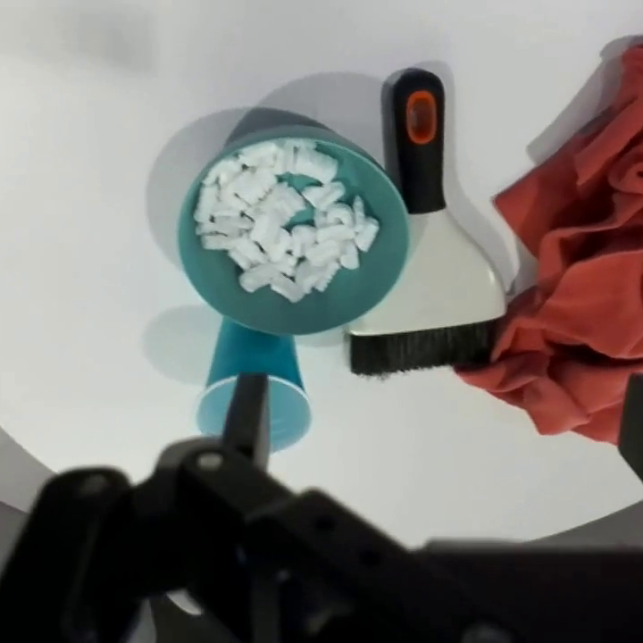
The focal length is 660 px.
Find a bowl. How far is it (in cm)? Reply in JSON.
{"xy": [296, 312], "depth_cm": 54.2}
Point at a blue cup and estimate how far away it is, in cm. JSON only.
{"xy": [252, 353], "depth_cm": 52.2}
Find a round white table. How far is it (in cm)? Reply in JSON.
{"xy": [37, 204], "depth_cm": 51.8}
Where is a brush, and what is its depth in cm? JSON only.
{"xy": [436, 278], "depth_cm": 55.2}
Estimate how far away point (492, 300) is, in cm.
57.4
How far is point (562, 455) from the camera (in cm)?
75.6
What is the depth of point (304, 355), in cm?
63.8
